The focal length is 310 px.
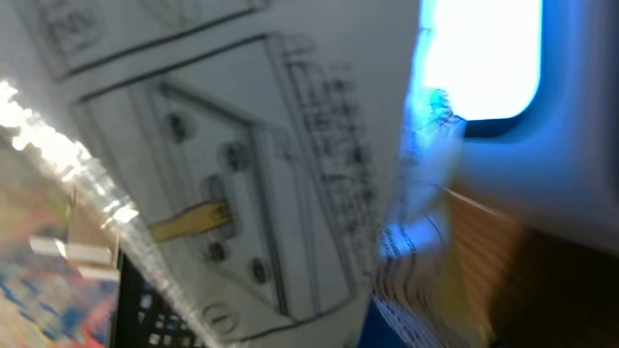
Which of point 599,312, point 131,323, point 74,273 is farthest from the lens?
point 74,273

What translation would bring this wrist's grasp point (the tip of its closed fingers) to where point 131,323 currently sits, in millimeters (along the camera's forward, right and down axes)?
(398, -278, 204)

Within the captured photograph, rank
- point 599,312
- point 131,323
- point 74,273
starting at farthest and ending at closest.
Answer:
1. point 74,273
2. point 131,323
3. point 599,312

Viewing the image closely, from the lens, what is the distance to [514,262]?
131 millimetres

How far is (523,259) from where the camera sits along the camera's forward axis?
12.7 cm

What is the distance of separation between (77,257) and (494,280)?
118.6cm

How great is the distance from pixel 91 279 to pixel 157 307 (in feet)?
2.321

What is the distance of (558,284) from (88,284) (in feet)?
4.103

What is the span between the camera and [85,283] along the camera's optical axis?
1.012 metres

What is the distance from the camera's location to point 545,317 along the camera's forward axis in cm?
11.3

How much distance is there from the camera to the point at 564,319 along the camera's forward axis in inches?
4.21

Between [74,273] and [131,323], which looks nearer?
[131,323]

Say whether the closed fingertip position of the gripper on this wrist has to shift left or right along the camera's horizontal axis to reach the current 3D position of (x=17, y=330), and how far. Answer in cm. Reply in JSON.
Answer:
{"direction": "left", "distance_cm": 95.3}

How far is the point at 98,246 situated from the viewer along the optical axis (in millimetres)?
975

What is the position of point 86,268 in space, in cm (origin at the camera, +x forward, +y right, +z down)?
(99.4, -70.4, 30.6)

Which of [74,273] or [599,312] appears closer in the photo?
[599,312]

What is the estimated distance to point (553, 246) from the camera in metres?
0.116

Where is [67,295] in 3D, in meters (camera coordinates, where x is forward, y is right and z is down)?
(1.018, -0.785, 0.402)

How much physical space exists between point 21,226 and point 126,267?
760mm

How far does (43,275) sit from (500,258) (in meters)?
1.289

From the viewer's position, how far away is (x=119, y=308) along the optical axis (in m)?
0.481

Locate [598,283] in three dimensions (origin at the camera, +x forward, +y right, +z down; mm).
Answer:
(100, 94, 36)

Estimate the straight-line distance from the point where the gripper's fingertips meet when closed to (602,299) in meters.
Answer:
0.094

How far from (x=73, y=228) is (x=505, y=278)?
45.36 inches

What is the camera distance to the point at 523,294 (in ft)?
0.405
